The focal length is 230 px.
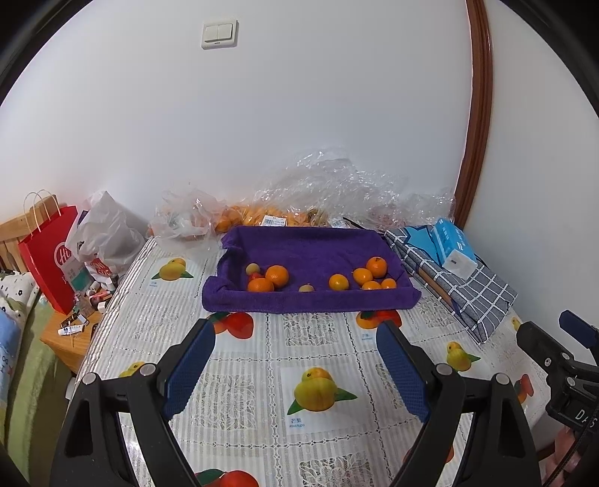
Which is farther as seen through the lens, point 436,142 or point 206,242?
point 436,142

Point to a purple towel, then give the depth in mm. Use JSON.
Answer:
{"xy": [311, 245], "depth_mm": 514}

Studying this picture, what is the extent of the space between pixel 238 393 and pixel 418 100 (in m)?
0.801

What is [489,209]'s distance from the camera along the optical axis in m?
0.546

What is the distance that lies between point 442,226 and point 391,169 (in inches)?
9.11

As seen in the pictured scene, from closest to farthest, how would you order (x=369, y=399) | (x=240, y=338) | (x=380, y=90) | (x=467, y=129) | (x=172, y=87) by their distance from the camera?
(x=369, y=399)
(x=240, y=338)
(x=172, y=87)
(x=380, y=90)
(x=467, y=129)

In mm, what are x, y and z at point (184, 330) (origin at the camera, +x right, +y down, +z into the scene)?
(-170, 106, 309)

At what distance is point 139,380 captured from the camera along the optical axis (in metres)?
0.061

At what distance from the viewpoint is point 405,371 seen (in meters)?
0.079

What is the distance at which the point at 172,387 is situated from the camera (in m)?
0.064

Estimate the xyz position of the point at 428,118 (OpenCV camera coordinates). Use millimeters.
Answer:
(402, -431, 513)

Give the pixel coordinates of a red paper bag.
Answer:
(49, 255)

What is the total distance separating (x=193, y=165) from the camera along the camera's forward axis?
1.779 feet

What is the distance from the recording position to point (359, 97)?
484 millimetres

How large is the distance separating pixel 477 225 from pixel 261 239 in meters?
0.719

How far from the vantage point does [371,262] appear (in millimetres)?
429

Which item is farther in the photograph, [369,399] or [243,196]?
[243,196]

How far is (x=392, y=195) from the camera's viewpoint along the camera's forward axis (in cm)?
60.1

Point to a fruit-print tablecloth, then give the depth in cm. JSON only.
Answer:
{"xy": [240, 393], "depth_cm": 24.1}

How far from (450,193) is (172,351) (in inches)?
34.47
